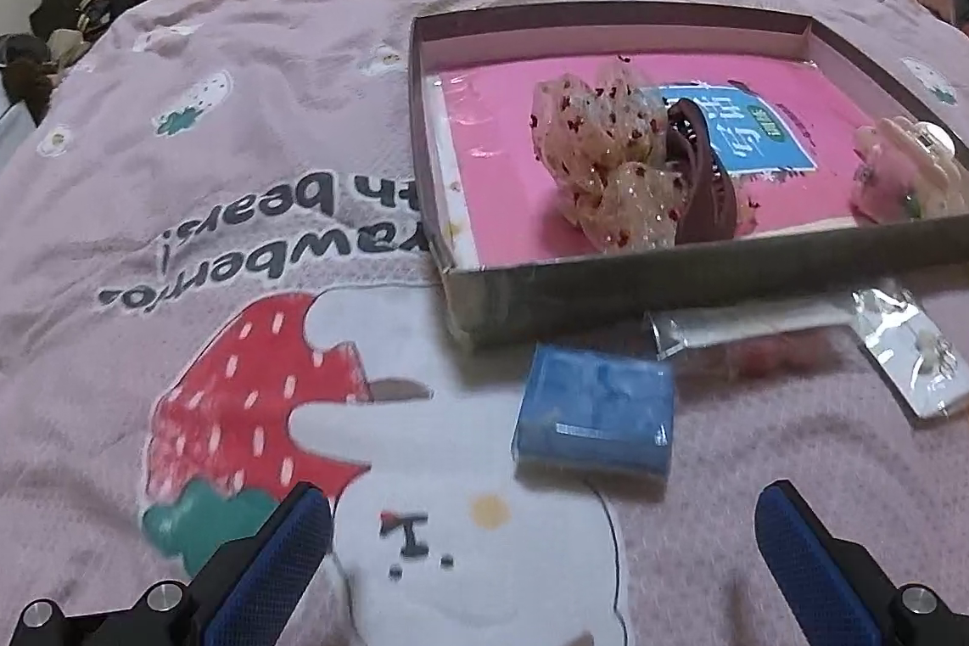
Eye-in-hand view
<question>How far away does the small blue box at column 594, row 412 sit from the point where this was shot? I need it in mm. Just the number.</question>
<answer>138</answer>
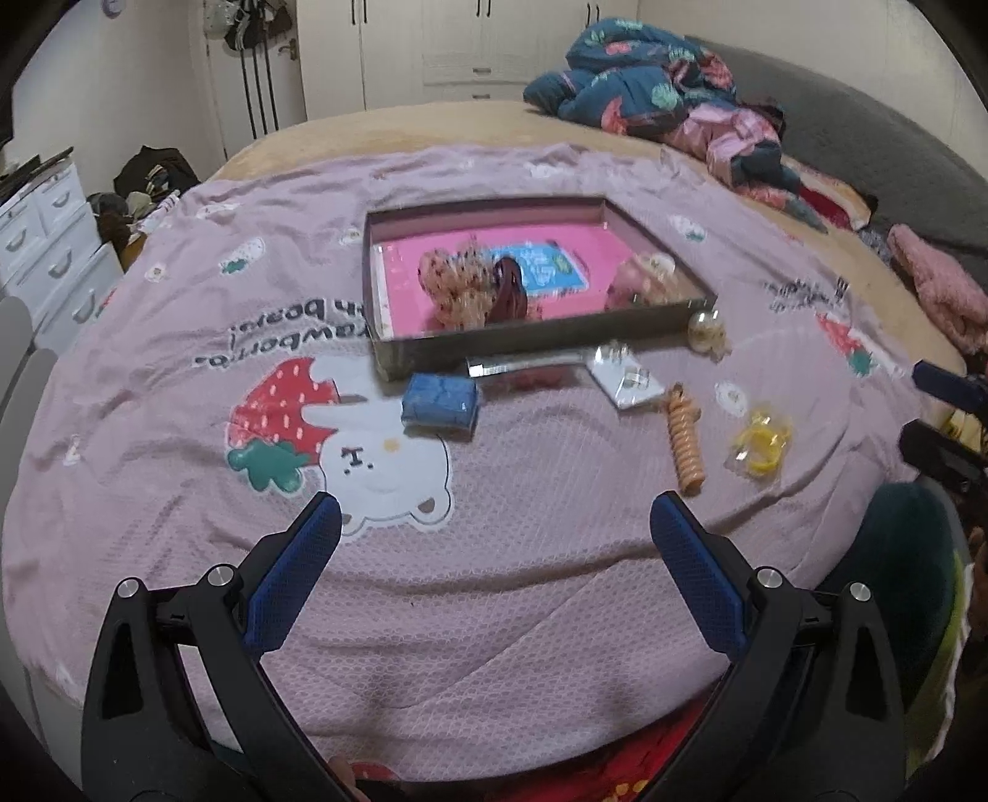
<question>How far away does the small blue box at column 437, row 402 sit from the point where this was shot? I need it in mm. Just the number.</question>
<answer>225</answer>
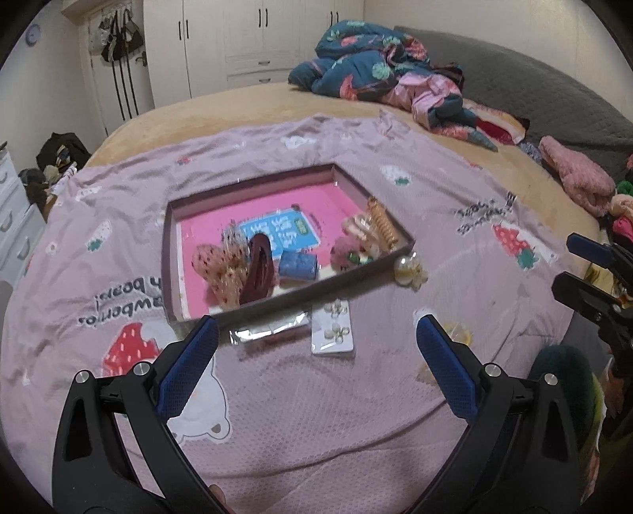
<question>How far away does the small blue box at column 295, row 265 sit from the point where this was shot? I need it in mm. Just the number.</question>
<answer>272</answer>
